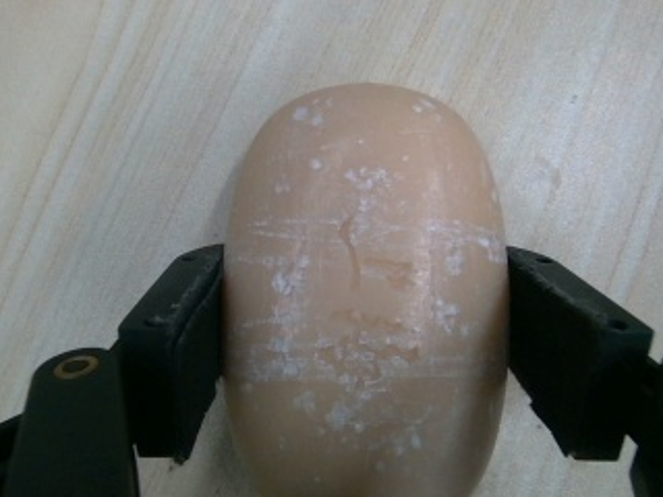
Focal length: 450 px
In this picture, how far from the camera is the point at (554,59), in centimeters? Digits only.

11.7

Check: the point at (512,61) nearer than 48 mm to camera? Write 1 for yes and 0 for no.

0

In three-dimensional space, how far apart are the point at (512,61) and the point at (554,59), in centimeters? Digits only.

1.1

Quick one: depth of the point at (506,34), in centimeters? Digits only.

11.7

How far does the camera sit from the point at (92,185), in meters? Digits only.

0.111

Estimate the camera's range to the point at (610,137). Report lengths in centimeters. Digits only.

11.4

